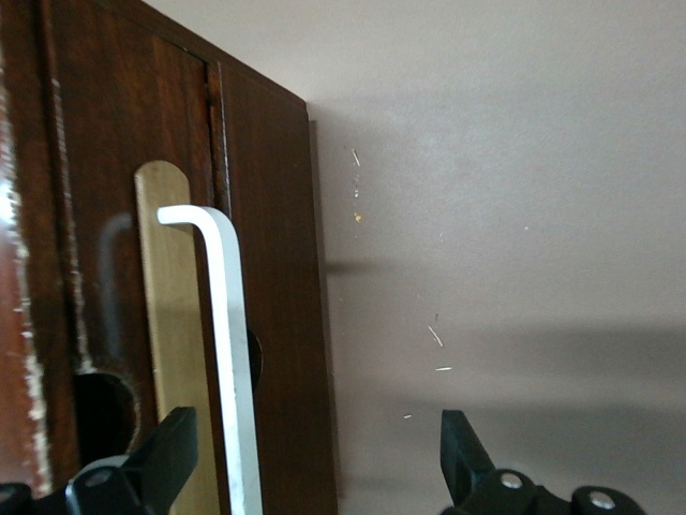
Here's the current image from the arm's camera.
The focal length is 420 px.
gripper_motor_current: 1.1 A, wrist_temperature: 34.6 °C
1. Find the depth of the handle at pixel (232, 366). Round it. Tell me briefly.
About 17 centimetres.
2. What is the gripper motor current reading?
1.1 A
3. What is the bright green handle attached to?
The handle is white, not green; it's on a tan plate.
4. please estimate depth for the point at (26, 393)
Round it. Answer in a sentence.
That's 13 centimetres.
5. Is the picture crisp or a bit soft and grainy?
A bit soft and grainy.
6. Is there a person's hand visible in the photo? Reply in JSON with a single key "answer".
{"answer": "no"}
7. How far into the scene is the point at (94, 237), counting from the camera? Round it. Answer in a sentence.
The camera is 15 centimetres from the point at (94, 237).
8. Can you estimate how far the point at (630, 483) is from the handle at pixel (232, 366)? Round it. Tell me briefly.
26 centimetres or so.
